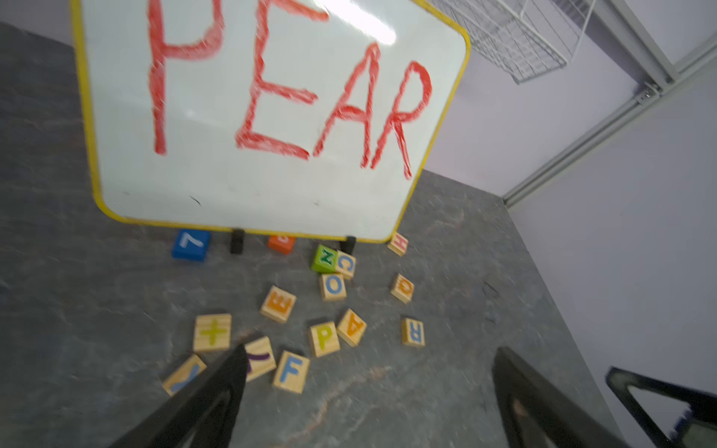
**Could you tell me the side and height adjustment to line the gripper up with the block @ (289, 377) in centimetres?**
left 7.3 / down 16.1

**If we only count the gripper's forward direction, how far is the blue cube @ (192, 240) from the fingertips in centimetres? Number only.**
17.9

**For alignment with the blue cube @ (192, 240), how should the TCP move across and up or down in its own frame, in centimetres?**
left 18.8 / down 5.7

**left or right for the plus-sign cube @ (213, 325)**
left

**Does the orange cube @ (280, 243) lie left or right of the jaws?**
left

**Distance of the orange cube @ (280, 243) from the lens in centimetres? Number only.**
33.0

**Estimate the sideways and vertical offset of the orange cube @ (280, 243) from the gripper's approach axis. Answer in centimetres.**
left 10.6 / down 8.6

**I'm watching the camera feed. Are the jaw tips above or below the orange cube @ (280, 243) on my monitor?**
below

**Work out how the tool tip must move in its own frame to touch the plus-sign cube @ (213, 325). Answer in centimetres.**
left 14.6 / down 11.0 / forward 11.5

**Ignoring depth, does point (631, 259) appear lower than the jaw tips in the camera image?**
no

